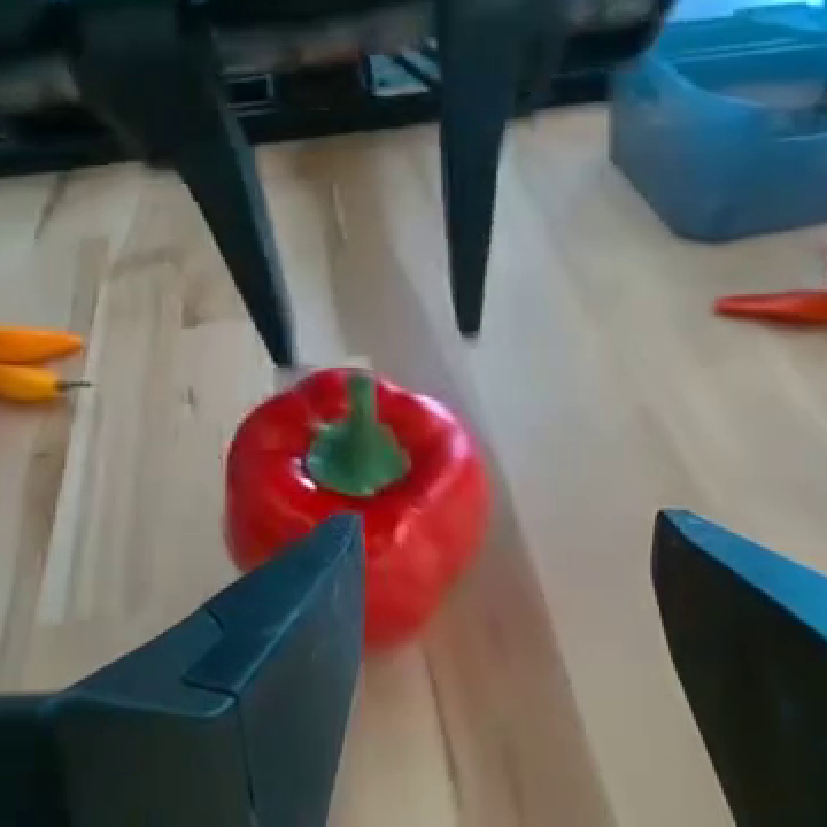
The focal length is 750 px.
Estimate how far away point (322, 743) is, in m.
0.082
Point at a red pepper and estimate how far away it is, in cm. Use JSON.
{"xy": [350, 446], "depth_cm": 20.9}
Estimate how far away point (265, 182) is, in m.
0.459
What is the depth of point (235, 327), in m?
0.364
